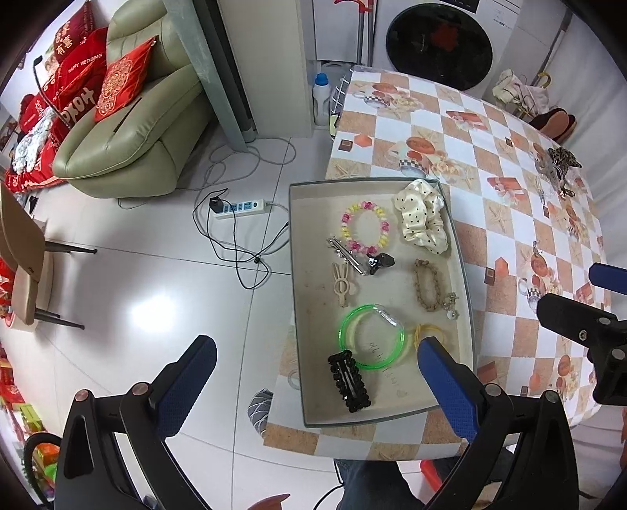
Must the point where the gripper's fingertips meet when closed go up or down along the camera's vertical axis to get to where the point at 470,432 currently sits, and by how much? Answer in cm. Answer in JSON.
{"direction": "down", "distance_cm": 1.8}

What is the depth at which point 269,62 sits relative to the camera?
64.9 centimetres

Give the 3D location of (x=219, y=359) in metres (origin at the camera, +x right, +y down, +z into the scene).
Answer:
(-0.366, 0.347, 0.819)

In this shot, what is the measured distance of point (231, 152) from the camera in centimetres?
106.1

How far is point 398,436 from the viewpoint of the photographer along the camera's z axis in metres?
0.239

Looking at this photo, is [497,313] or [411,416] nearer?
[411,416]

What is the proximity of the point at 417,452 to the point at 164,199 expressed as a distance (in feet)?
4.344

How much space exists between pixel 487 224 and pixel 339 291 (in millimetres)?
266

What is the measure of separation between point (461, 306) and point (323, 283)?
182 millimetres

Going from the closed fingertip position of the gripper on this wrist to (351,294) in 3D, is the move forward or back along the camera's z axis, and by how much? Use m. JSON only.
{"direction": "forward", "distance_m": 0.159}

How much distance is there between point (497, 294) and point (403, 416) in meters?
0.224

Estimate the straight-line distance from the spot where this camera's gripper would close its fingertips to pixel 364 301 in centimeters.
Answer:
16.7

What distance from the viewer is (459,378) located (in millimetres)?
72

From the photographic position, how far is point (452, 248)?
0.932 ft

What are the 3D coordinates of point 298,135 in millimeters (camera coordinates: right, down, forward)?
(-90, -651, 1057)

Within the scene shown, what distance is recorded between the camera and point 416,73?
75.0 cm

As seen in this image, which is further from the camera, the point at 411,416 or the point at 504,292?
the point at 504,292

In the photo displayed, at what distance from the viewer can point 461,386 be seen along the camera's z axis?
67mm

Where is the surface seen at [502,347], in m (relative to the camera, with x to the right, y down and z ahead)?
(0.273, 0.117, 0.264)

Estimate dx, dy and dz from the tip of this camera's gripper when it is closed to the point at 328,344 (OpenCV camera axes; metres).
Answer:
(0.015, 0.054, 0.144)

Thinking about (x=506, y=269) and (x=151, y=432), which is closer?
(x=151, y=432)

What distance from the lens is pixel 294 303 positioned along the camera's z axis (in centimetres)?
25.8

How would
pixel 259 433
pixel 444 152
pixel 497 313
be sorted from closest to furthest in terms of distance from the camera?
pixel 497 313
pixel 259 433
pixel 444 152

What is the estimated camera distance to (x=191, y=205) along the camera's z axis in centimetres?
99.0

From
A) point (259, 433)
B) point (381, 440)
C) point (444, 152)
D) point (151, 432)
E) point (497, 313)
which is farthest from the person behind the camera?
point (444, 152)

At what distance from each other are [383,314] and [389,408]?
11.8 cm

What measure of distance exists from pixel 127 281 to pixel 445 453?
1306mm
